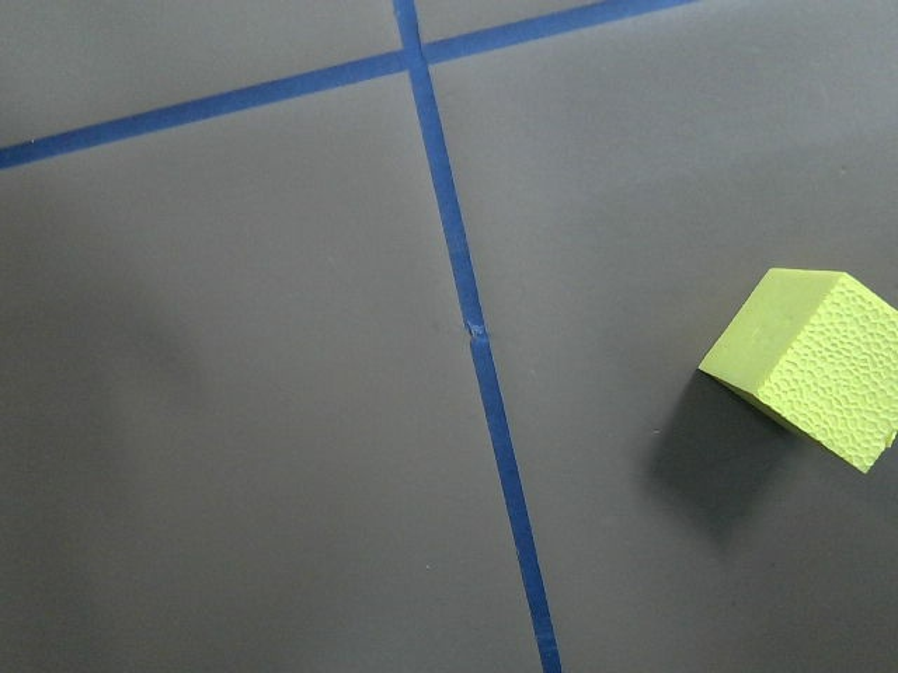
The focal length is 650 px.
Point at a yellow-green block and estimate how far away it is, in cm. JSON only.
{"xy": [808, 349], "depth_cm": 26.2}
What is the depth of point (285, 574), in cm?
33.7
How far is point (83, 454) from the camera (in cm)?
33.1
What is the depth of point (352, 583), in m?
0.337
